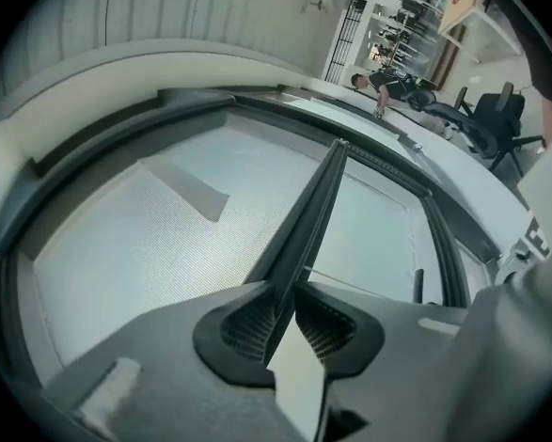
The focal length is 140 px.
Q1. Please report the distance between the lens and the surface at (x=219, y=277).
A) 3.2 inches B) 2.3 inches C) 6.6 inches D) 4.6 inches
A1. C) 6.6 inches

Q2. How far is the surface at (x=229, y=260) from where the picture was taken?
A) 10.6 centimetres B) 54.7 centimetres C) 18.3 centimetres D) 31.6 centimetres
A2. C) 18.3 centimetres

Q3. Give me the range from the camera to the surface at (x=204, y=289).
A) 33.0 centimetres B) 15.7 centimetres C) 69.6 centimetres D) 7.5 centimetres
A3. B) 15.7 centimetres

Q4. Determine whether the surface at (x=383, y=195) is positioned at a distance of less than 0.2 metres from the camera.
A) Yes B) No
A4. B) No

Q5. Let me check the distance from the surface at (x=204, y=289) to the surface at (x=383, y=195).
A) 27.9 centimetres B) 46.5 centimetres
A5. B) 46.5 centimetres

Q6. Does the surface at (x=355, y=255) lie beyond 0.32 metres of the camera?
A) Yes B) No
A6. B) No

